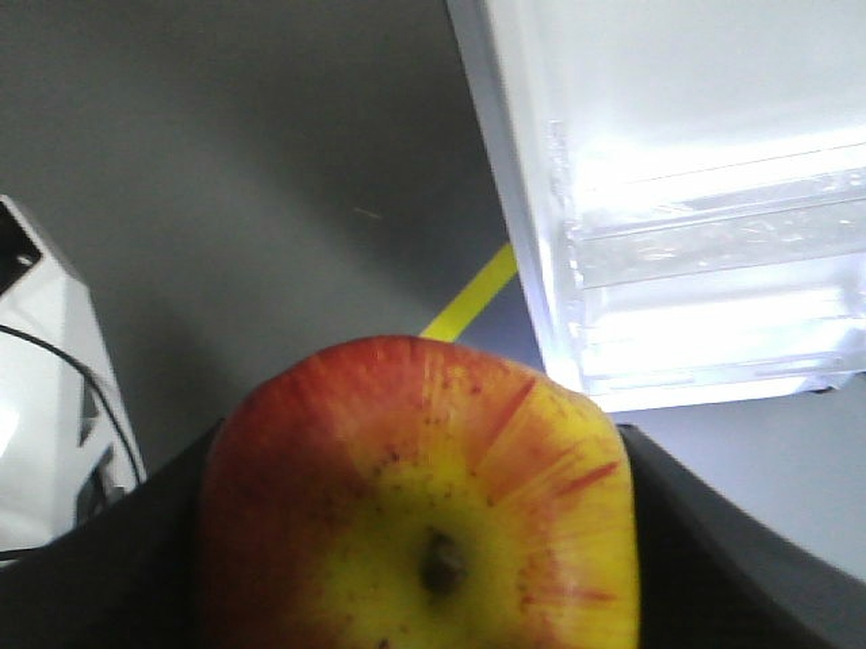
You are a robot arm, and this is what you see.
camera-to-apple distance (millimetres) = 85
